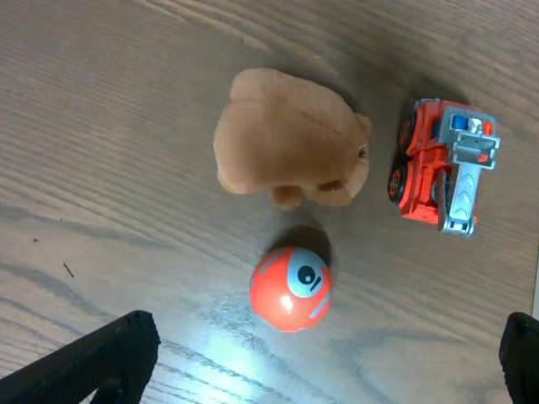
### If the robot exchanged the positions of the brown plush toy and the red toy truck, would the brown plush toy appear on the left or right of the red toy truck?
right

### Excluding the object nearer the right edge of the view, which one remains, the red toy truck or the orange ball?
the orange ball

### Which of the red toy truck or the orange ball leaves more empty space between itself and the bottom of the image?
the red toy truck

